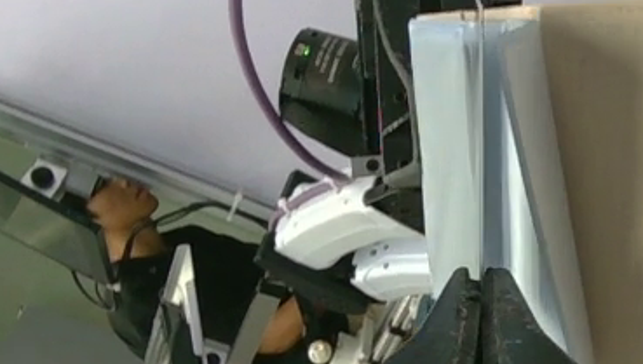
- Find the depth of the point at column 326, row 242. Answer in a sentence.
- By my estimate, the point at column 326, row 242 is 62 cm from the camera.
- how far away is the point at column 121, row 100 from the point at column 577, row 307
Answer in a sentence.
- Taking depth into account, the point at column 577, row 307 and the point at column 121, row 100 are 80 cm apart.
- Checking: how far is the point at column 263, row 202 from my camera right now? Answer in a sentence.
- Seen from the camera, the point at column 263, row 202 lies at a depth of 92 cm.
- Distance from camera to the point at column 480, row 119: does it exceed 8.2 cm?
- yes
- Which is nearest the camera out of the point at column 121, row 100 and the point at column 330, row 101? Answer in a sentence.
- For the point at column 121, row 100 versus the point at column 330, row 101, closer to the camera is the point at column 330, row 101.
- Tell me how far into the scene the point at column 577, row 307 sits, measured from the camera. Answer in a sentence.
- In camera coordinates, the point at column 577, row 307 has a depth of 14 cm.
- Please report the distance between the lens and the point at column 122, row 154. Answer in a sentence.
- The photo places the point at column 122, row 154 at a depth of 90 cm.
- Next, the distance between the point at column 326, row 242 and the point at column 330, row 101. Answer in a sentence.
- A straight line from the point at column 326, row 242 to the point at column 330, row 101 would be 22 cm long.
